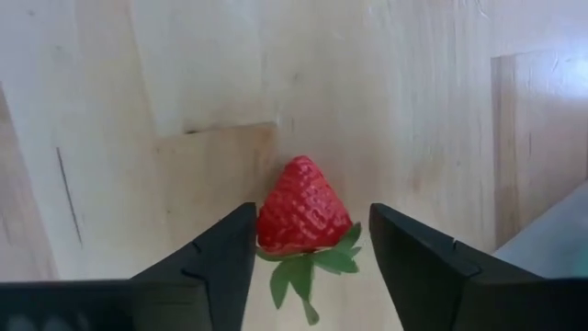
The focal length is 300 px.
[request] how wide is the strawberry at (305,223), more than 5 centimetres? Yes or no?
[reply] no
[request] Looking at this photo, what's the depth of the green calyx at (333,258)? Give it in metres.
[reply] The estimated depth of the green calyx at (333,258) from the camera is 0.100 metres.
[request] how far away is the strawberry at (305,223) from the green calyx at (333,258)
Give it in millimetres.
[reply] A string stretched from the green calyx at (333,258) to the strawberry at (305,223) would measure 18 millimetres.
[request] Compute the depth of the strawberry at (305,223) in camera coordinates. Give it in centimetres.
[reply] In this image, the depth of the strawberry at (305,223) is roughly 9.3 centimetres.
